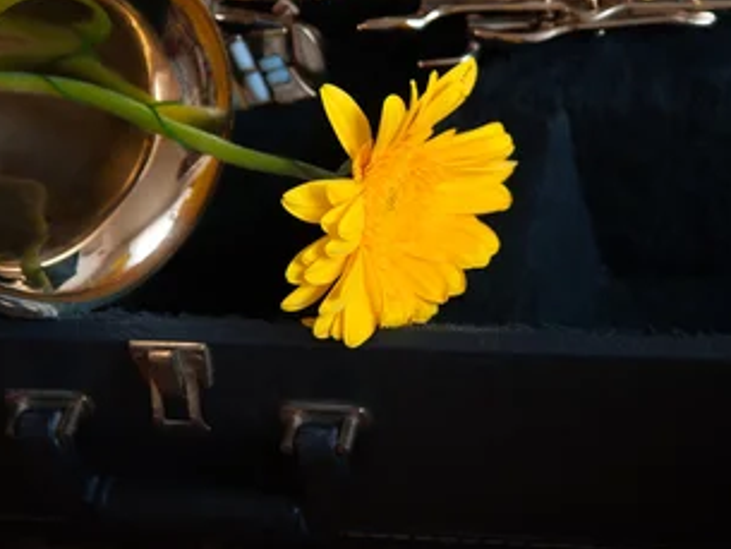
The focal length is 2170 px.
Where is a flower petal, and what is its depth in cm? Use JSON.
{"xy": [470, 147], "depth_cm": 77.4}
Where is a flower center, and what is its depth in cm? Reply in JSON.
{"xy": [394, 197], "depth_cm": 77.3}
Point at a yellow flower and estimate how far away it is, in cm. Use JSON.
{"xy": [399, 212], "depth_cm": 77.3}
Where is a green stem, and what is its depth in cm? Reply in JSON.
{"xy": [142, 118], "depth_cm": 82.7}
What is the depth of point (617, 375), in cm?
75.4
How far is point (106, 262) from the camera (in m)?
0.857
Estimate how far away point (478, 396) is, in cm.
77.1
